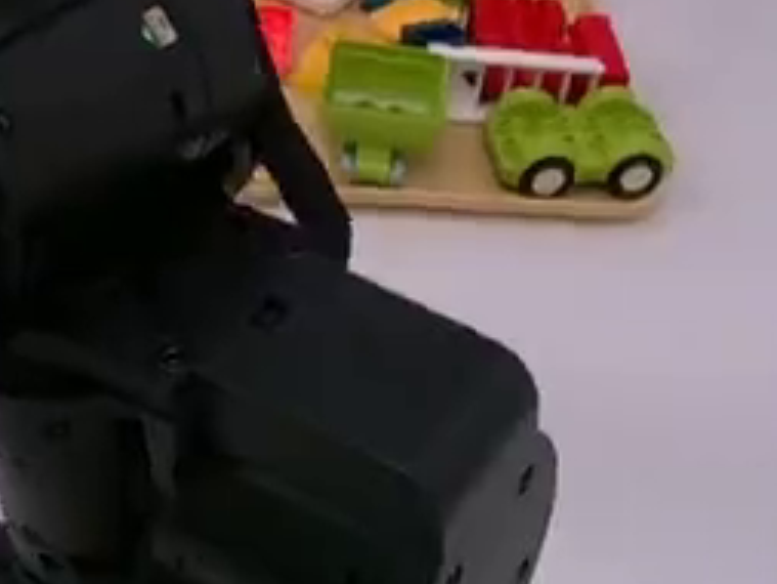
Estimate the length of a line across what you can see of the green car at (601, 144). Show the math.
True size: about 9.4 cm
Opposite edges: (486, 144), (667, 144)
Size in the image = 667 - 486 = 181 px
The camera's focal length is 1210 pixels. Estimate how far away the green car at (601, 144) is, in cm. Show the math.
Distance = focal length * true size / size in the image = 1210 * 9.4 / 181 = 62.8 cm
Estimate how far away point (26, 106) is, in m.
0.191
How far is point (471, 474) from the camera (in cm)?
19.4
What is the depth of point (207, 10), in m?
0.214
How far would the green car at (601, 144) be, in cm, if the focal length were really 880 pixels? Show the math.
Distance = focal length * true size / size in the image = 880 * 9.4 / 181 = 45.7 cm
